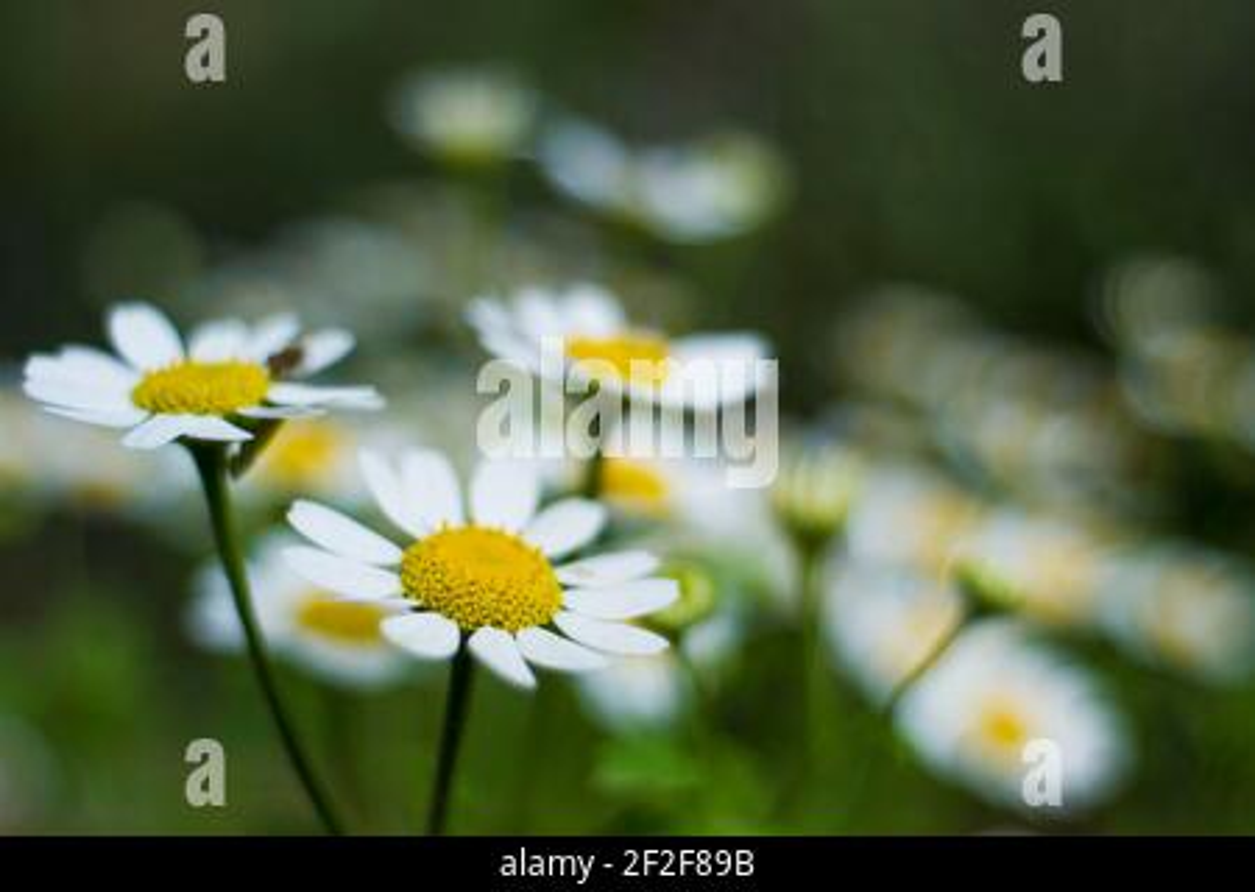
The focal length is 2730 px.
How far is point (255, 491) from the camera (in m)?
0.218
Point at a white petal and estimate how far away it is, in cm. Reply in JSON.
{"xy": [344, 575], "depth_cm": 14.8}
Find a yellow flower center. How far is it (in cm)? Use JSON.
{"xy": [481, 578], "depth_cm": 15.0}
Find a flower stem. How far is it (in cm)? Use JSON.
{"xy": [249, 625], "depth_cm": 15.1}
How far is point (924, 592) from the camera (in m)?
0.225
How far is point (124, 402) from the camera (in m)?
0.159
